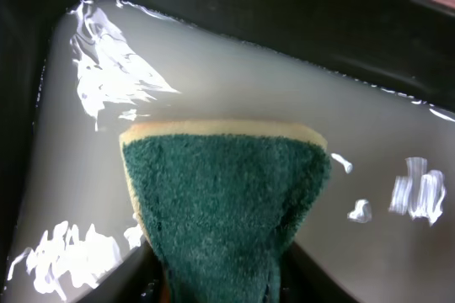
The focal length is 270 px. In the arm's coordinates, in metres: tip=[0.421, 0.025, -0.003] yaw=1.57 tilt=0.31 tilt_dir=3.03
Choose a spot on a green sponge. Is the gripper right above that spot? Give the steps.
Green sponge: at (224, 202)
Spot straight below the gripper: (217, 248)
Offset right in the image ≈ 0.001 m
Offset up in the image ≈ 0.024 m
Image right, in the arm's axes = (cos(yaw), sin(yaw)) = (cos(1.57), sin(1.57)) = (0.001, 1.000)
Image up, in the arm's axes = (-sin(yaw), cos(yaw)) = (-1.000, 0.001)
Move = offset right × image right + offset up × image up = 0.001 × (0.001, 1.000) + 0.024 × (-1.000, 0.001) = (-0.024, 0.001) m
New position = tip + move = (0.421, 0.025) + (-0.024, 0.001) = (0.397, 0.026) m
Distance to move = √((-0.024)² + 0.001²) = 0.024 m
Lined up (within 0.02 m)? 0.024 ≥ 0.02, so no
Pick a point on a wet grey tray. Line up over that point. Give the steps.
Wet grey tray: at (228, 93)
Spot straight below the gripper: (217, 248)
Offset right in the image ≈ 0.003 m
Offset up in the image ≈ 0.053 m
Image right, in the arm's axes = (cos(yaw), sin(yaw)) = (cos(1.57), sin(1.57)) = (0.001, 1.000)
Image up, in the arm's axes = (-sin(yaw), cos(yaw)) = (-1.000, 0.001)
Move = offset right × image right + offset up × image up = 0.003 × (0.001, 1.000) + 0.053 × (-1.000, 0.001) = (-0.053, 0.003) m
New position = tip + move = (0.421, 0.025) + (-0.053, 0.003) = (0.368, 0.028) m
Distance to move = √((-0.053)² + 0.003²) = 0.053 m
Lined up to begin with (within 0.02 m)? 0.053 ≥ 0.02, so no
